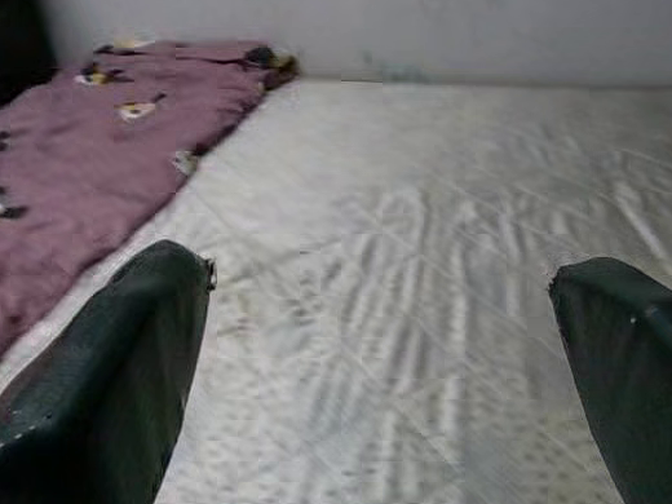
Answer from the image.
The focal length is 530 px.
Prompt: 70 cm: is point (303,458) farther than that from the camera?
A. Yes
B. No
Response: B.

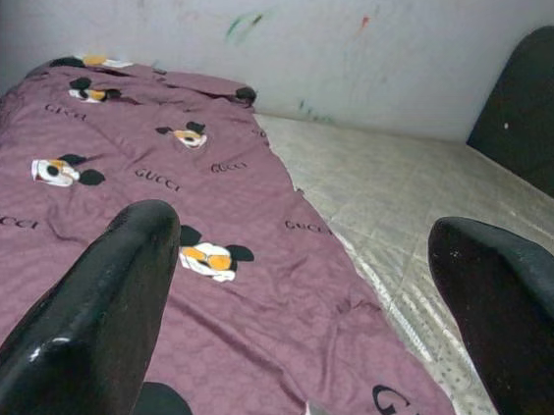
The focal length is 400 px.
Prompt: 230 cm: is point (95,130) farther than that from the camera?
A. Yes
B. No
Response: B.

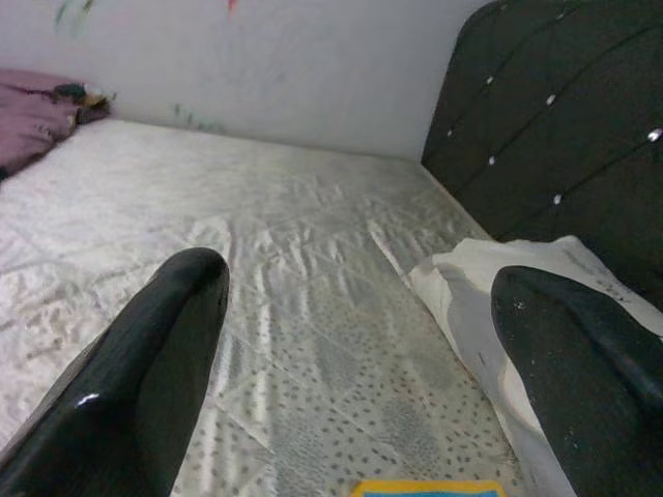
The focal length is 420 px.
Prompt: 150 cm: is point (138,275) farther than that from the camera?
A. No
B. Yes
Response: A.

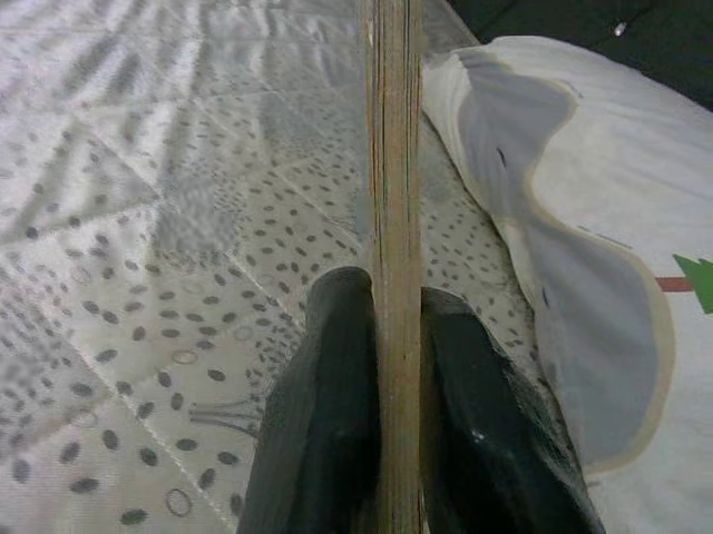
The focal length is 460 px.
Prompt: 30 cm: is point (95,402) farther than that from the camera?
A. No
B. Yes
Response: A.

